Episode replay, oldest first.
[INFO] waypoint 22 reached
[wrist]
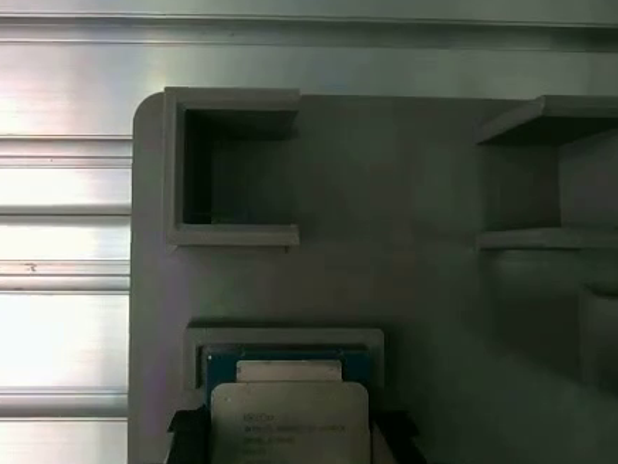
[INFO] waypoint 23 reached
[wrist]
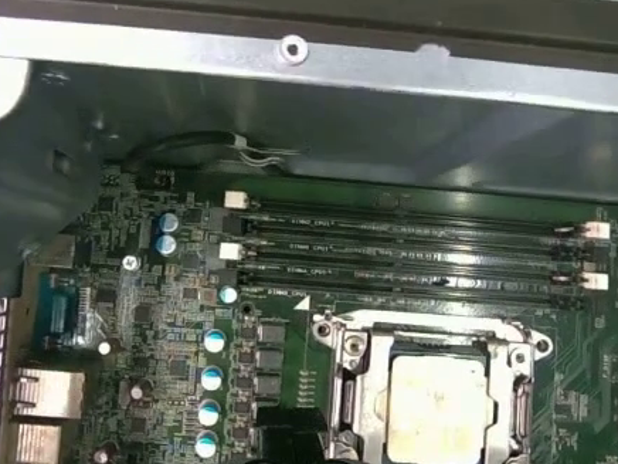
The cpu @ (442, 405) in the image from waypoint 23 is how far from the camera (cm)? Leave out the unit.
23.7
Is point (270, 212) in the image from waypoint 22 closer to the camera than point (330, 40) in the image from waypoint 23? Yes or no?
No.
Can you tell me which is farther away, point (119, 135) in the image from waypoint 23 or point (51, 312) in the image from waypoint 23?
point (51, 312) in the image from waypoint 23
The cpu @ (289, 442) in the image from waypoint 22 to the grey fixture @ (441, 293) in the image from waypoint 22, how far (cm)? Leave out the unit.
6.6
